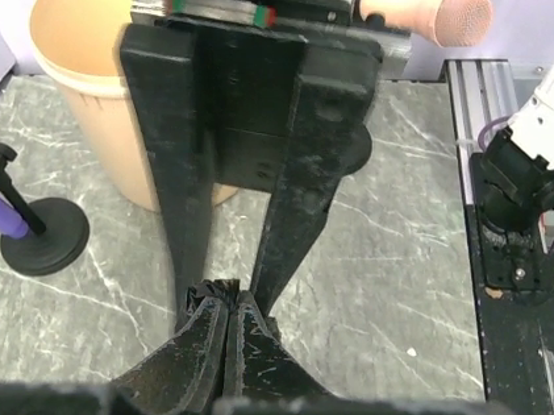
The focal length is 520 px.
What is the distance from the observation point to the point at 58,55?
54.8 cm

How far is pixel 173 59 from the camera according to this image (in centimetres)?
13.6

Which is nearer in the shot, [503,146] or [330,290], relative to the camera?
[503,146]

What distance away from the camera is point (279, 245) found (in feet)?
0.566

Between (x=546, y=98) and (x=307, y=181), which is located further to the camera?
(x=546, y=98)

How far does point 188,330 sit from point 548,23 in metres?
0.826

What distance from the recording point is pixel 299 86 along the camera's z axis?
0.137 metres

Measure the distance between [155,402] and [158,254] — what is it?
1.930ft

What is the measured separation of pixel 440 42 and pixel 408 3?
0.153ft

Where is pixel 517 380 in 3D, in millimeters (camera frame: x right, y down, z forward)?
(252, 181, 535)

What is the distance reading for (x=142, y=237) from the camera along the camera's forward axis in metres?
0.657

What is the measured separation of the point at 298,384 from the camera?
0.080 metres

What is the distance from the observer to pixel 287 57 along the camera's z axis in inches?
5.73

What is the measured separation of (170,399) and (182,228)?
0.106 meters

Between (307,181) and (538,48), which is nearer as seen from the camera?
(307,181)

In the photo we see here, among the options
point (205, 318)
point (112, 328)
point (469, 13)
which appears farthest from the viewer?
point (112, 328)

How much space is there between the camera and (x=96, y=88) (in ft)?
1.554

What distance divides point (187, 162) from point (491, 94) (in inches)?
28.26

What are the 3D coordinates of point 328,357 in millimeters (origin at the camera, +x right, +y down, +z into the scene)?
(56, 165, 558)

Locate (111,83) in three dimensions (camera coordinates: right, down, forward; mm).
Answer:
(-151, -112, 469)

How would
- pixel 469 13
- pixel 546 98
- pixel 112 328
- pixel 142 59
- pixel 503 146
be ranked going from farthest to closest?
pixel 112 328, pixel 503 146, pixel 546 98, pixel 469 13, pixel 142 59

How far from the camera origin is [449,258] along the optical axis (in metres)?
0.623

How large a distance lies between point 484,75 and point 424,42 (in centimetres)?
10.4
